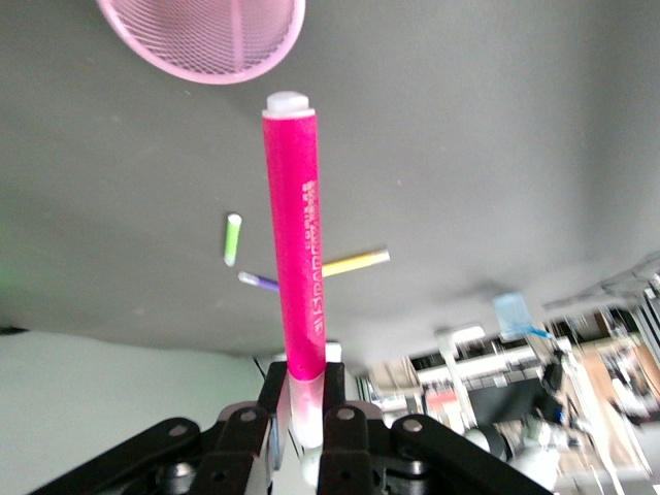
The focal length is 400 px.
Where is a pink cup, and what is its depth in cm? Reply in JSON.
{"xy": [203, 40], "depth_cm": 22.3}
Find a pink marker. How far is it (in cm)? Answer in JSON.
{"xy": [299, 248], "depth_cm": 12.0}
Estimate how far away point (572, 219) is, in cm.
70.1
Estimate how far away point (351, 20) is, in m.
0.298
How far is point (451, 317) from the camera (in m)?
1.256
